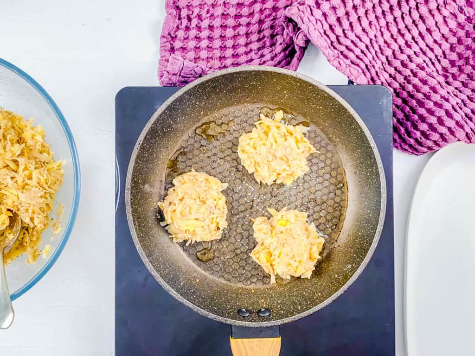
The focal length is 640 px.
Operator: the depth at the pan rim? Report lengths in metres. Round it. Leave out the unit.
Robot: 0.66
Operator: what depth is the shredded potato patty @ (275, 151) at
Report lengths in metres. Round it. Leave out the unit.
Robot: 0.70
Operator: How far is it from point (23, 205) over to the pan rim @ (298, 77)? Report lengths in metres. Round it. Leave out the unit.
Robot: 0.32
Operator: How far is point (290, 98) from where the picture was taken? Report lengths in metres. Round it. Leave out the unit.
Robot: 0.72
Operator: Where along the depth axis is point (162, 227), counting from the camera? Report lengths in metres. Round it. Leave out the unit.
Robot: 0.72
